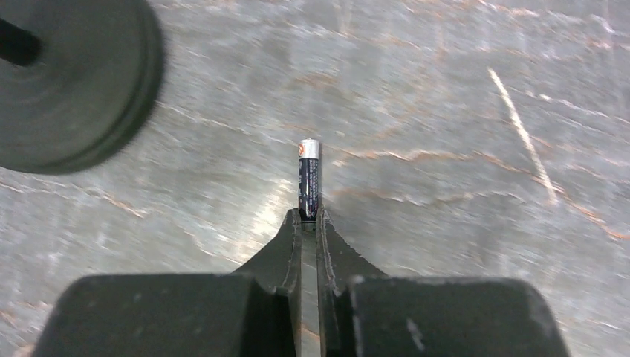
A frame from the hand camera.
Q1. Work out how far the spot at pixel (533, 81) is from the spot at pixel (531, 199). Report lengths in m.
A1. approx. 0.057 meters

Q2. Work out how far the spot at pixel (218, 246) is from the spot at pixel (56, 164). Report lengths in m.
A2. approx. 0.087 meters

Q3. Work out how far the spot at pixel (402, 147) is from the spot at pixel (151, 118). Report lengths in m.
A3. approx. 0.128 meters

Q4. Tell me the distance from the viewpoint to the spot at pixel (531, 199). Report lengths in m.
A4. approx. 0.149 meters

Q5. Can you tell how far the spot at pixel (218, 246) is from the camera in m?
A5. approx. 0.157 meters

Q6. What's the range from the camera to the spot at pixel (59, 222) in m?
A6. approx. 0.164 meters

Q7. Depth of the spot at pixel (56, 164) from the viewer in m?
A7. approx. 0.152 meters

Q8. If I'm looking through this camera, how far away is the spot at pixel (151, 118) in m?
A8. approx. 0.165 meters

